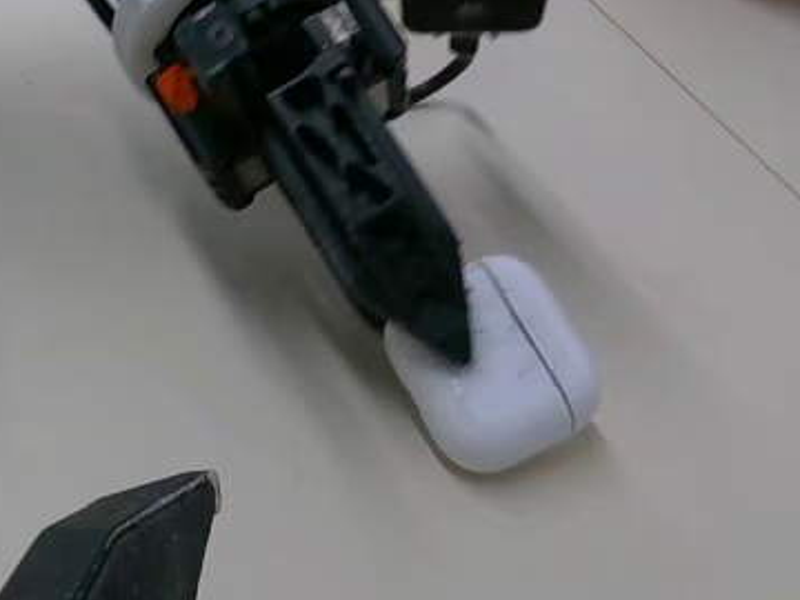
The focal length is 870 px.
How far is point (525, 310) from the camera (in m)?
0.231
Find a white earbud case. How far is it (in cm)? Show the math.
Location: (503, 394)
Endpoints: (416, 408), (570, 323)
Apparent size = √((570 - 416)² + (408 - 323)²) = 176 px
True size ≈ 4.7 cm
Depth = focal length · true size / apparent size = 870 · 4.7 / 176 = 23.2 cm
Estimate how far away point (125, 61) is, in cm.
22.3
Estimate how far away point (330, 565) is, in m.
0.190
